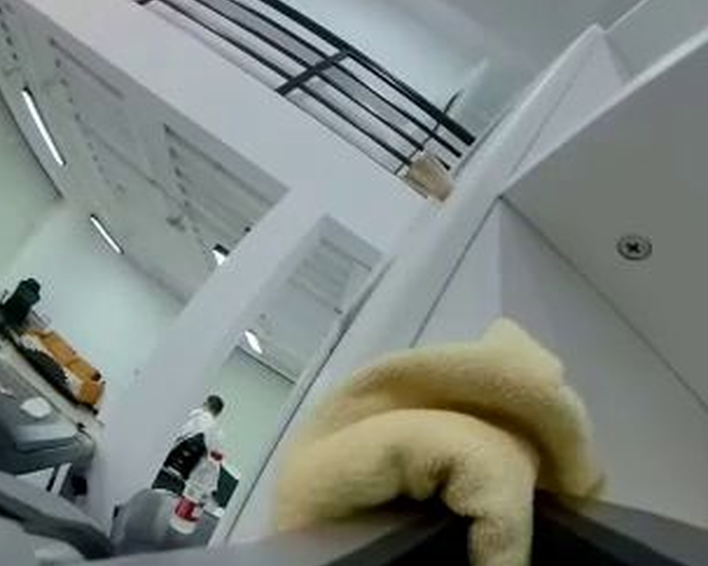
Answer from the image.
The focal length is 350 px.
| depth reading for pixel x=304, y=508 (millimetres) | 88 |
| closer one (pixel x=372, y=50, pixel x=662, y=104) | pixel x=662, y=104 |
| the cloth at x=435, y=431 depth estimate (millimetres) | 85 |
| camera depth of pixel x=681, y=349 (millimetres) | 132 |
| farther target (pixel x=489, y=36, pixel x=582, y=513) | pixel x=489, y=36 |
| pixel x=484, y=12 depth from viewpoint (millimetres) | 2721 |
